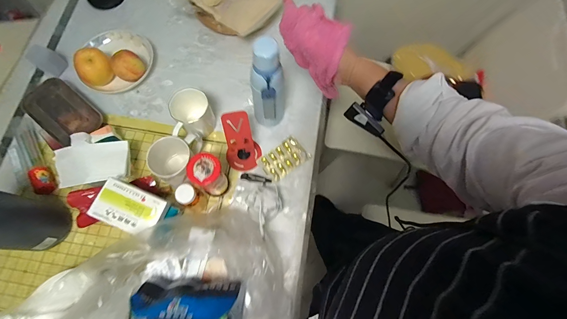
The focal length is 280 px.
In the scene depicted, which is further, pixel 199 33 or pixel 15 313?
pixel 199 33

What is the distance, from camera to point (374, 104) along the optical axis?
45.2cm

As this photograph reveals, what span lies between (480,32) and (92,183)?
1437mm

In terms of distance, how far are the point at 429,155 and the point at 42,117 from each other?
0.867m

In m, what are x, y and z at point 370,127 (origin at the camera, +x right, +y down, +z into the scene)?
(0.146, -0.054, 0.464)

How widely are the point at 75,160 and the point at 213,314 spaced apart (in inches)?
19.03

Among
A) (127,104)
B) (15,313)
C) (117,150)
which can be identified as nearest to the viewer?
(15,313)

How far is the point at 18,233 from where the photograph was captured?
0.526 meters

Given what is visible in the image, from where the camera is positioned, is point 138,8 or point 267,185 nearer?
point 267,185

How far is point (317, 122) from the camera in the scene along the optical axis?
29.05 inches

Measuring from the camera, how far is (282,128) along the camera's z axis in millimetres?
715

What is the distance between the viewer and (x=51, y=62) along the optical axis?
2.437 ft

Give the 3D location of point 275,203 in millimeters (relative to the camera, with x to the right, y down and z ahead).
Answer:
(-17, 97, 612)

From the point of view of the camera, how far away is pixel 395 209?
950mm

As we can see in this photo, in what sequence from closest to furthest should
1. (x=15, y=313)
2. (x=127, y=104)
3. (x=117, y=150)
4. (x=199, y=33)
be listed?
(x=15, y=313), (x=117, y=150), (x=127, y=104), (x=199, y=33)

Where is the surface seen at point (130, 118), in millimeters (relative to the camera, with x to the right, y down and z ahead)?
(-407, -109, 729)

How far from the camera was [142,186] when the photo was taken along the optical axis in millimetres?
626

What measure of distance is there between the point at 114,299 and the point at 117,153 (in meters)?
0.309

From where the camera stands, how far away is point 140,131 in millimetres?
717

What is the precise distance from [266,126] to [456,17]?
1007mm

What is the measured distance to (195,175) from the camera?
1.727 ft

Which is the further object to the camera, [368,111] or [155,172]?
[155,172]

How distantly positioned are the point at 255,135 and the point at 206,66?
0.829ft
